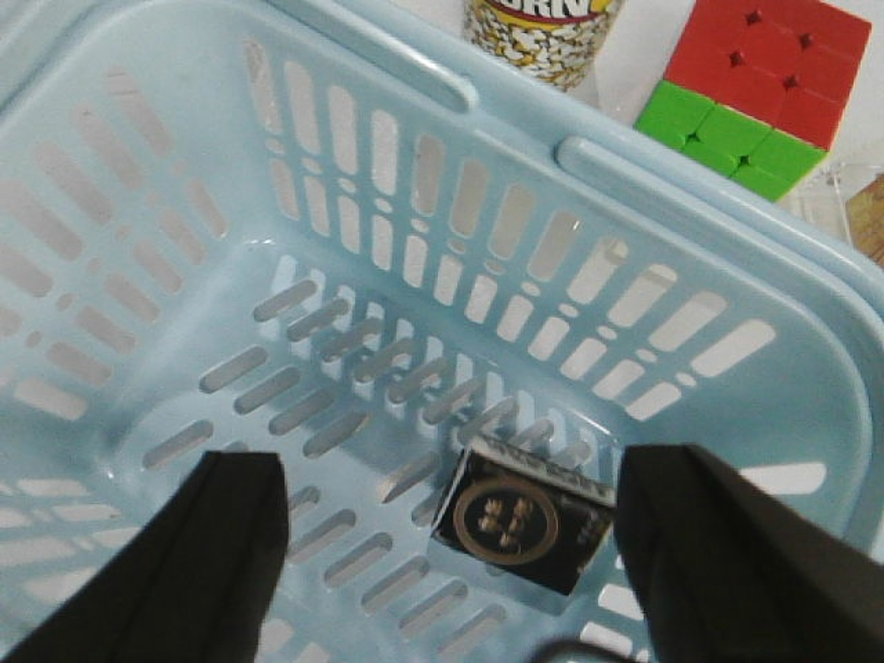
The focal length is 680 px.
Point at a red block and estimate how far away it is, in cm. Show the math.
Pixel: (808, 116)
Edge pixels: (783, 105), (836, 128)
Size in pixels = sqrt((836 - 783)**2 + (128 - 105)**2) = 58 px
Physical size ~ 2.8 cm
Distance from the camera = focal length * physical size / size in pixels = 680 * 2.8 / 58 = 32.8 cm
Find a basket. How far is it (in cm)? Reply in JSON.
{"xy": [305, 234], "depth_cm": 37.7}
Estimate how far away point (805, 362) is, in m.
0.228
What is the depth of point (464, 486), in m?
0.312
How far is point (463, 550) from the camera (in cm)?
32.1
